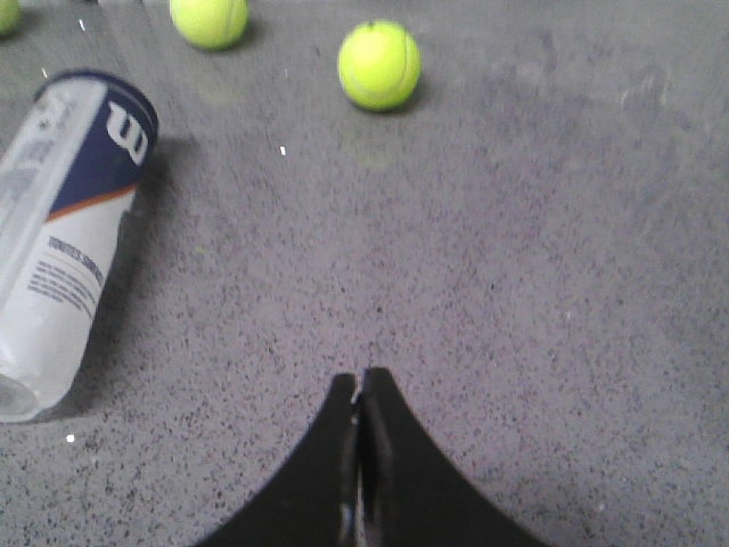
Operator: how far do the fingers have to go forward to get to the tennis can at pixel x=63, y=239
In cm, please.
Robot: 18.4 cm
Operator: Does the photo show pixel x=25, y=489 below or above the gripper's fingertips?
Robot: below
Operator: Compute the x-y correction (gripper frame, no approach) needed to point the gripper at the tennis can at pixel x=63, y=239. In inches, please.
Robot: 6.2 in left, 0.9 in down
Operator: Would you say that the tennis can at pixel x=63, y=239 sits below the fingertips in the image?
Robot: no
